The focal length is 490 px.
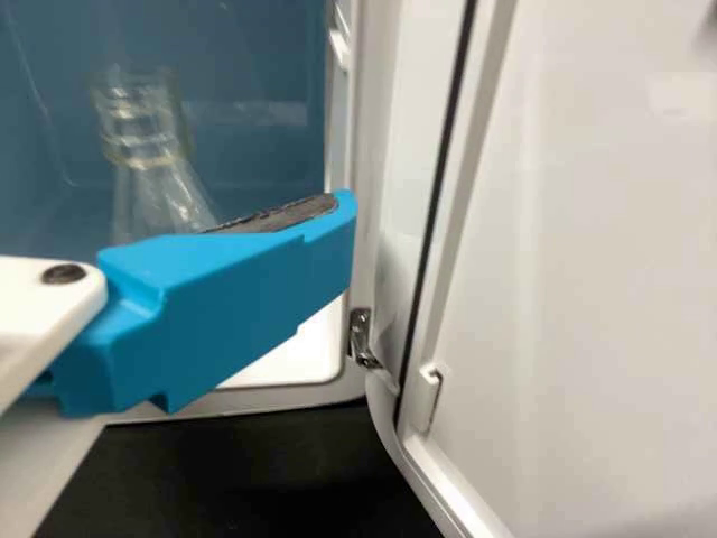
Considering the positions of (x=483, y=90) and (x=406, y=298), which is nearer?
(x=483, y=90)

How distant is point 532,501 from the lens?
0.542ft

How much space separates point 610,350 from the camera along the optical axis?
0.12 m

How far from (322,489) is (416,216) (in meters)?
0.15

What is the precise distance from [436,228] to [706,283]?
75 millimetres

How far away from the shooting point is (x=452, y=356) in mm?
182

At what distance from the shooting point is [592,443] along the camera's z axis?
5.33 inches

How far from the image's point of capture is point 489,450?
0.589ft

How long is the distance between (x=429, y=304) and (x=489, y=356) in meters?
0.03

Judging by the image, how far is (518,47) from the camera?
0.393ft

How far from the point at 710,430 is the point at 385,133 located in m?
0.12

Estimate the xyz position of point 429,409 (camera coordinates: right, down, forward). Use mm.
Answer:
(31, 57, 200)

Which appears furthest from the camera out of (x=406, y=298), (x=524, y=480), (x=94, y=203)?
(x=94, y=203)

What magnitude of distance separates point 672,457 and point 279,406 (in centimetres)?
19.5

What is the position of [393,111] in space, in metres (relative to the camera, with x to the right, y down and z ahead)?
(0.013, -0.053, 0.164)

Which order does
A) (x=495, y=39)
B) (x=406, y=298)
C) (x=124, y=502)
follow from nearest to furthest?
(x=495, y=39)
(x=406, y=298)
(x=124, y=502)

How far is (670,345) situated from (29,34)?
0.38 metres

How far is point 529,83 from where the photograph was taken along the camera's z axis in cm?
12.0

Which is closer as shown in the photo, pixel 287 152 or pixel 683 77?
pixel 683 77

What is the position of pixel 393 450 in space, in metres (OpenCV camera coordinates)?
(0.020, 0.089, 0.242)

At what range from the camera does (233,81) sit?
35.2 cm

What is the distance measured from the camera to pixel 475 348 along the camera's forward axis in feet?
0.55

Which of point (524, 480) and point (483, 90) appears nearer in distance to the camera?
point (483, 90)
